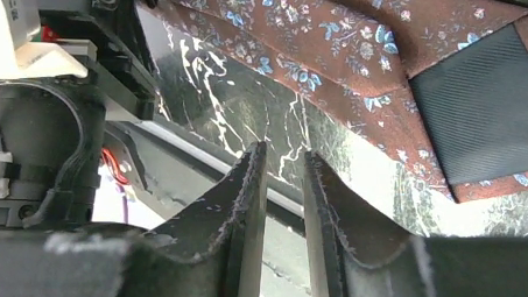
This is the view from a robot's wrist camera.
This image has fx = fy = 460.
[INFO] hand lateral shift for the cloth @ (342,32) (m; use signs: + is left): -0.023
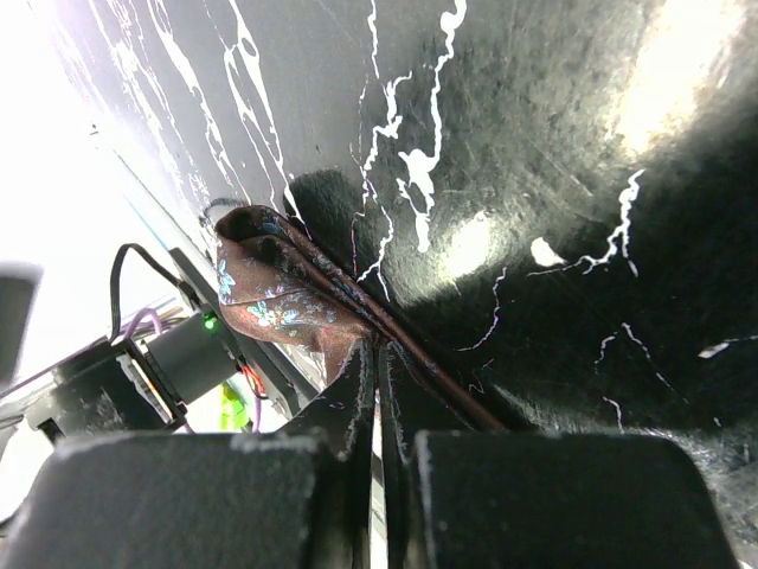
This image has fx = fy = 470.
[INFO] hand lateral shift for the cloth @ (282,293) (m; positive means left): 0.031
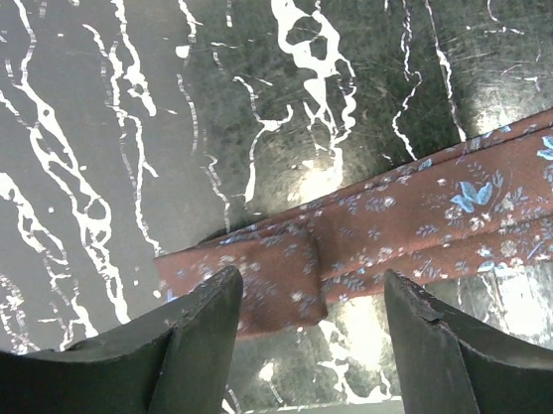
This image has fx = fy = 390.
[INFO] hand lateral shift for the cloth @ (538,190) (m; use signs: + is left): -0.084
